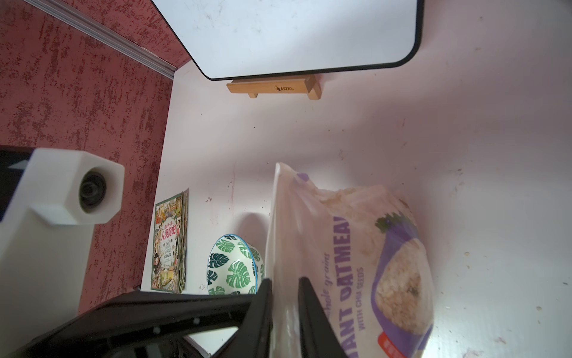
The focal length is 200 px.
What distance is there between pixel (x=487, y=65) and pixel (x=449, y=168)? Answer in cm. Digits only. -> 10.8
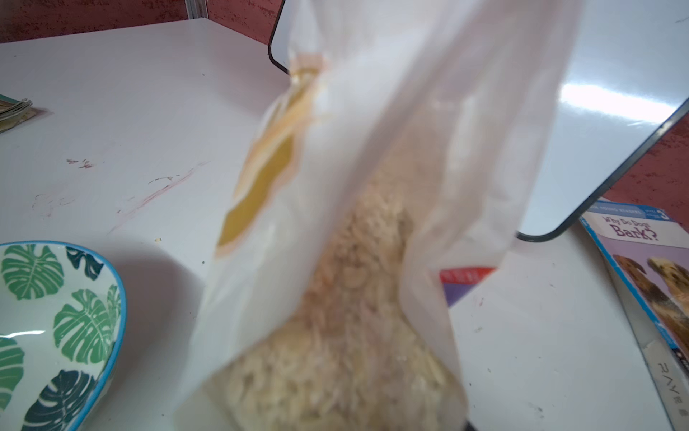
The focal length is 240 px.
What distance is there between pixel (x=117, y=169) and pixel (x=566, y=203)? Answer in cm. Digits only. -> 42.2
